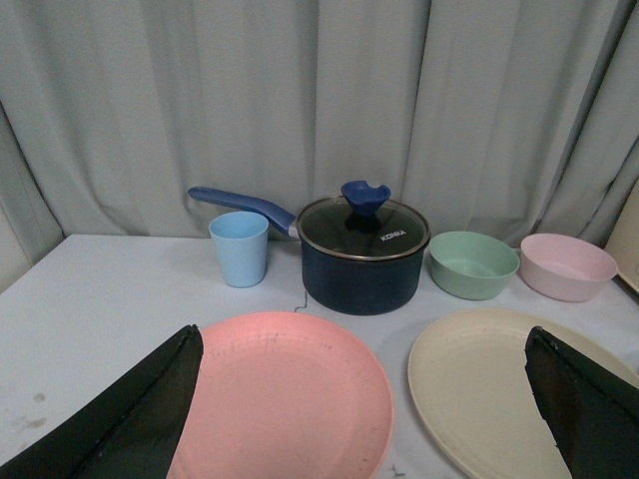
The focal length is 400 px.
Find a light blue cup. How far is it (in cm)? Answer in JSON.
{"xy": [250, 256], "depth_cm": 51.6}
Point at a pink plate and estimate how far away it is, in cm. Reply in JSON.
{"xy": [294, 394], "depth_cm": 39.4}
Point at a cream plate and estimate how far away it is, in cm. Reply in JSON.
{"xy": [471, 393], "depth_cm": 39.4}
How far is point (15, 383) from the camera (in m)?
0.405
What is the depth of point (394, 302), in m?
0.502
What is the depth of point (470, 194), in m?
0.579
